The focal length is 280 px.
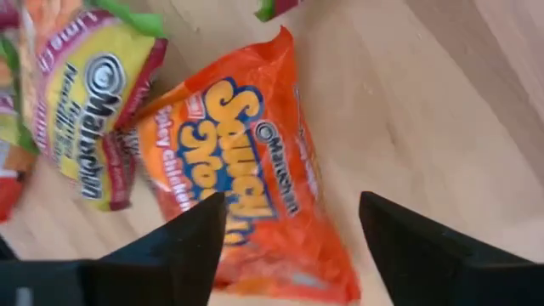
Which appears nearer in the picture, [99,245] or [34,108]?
[34,108]

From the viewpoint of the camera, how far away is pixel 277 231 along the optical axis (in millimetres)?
136

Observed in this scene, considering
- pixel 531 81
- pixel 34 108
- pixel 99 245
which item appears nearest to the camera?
pixel 531 81

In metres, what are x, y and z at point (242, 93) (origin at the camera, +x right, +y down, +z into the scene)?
(-0.013, -0.028, 0.128)

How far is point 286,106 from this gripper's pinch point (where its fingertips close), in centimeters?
4.6

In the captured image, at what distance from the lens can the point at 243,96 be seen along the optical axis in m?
0.128

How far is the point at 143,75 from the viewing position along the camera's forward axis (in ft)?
0.463

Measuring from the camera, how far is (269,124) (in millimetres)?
127

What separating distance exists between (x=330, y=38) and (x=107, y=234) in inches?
10.01

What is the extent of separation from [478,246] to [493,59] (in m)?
0.106

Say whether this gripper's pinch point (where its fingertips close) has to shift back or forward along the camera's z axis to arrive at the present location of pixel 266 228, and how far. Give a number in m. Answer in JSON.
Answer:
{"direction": "forward", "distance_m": 0.027}

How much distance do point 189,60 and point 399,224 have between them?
156 millimetres

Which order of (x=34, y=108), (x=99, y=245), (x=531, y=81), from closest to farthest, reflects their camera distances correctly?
1. (x=531, y=81)
2. (x=34, y=108)
3. (x=99, y=245)

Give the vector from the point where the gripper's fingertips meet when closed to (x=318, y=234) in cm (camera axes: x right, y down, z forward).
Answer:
(1.3, 2.1, 3.0)

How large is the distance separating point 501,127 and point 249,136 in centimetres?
12.2

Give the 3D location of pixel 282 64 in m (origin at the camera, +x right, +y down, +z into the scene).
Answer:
(0.005, -0.042, 0.128)

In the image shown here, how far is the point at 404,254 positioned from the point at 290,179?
63mm

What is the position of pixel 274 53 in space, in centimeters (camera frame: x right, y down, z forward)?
(0.2, -4.7, 12.9)

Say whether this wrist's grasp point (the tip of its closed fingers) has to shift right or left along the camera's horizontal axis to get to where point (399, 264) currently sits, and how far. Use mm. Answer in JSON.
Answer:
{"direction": "right", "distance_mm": 27}

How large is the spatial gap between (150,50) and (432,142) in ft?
0.501

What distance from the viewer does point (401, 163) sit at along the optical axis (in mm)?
154

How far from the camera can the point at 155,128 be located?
0.145 meters

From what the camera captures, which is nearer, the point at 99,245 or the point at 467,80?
the point at 467,80

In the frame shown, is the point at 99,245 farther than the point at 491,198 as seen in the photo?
Yes

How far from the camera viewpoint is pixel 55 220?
0.279 metres

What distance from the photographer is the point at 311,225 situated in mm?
136

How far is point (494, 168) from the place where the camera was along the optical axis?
13.9 centimetres
